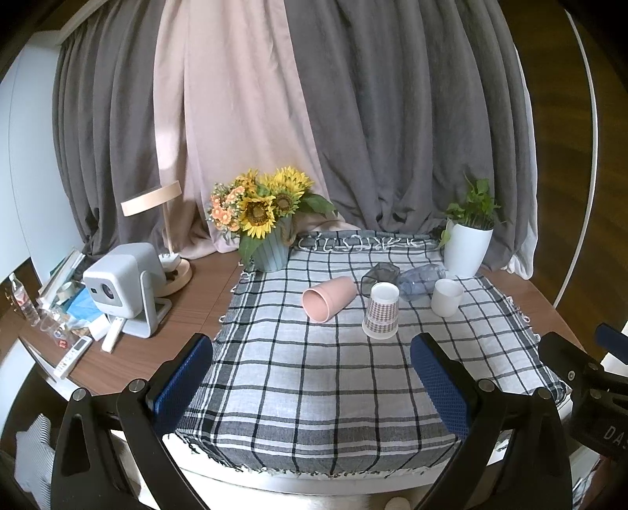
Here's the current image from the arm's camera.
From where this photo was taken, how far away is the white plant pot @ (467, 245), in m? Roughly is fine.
Roughly 0.52m.
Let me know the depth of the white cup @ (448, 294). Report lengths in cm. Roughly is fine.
The camera is 44cm from the white cup @ (448, 294).
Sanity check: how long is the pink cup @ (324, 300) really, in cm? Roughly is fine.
close to 12cm
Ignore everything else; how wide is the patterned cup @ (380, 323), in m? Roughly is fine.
About 0.06m across.
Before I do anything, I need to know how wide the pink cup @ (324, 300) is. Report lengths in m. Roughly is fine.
0.07m, roughly.
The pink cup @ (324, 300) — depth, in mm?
Maybe 479mm.
